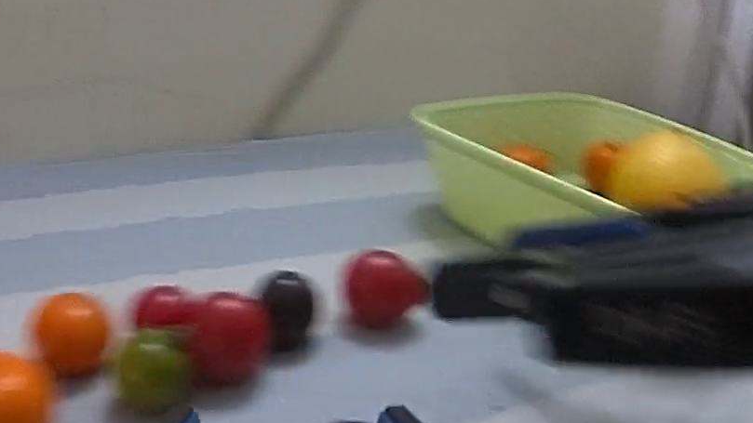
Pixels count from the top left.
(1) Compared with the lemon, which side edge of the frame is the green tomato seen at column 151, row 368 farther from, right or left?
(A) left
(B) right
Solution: B
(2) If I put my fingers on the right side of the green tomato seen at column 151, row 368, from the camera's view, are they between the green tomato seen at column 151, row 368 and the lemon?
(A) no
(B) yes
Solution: B
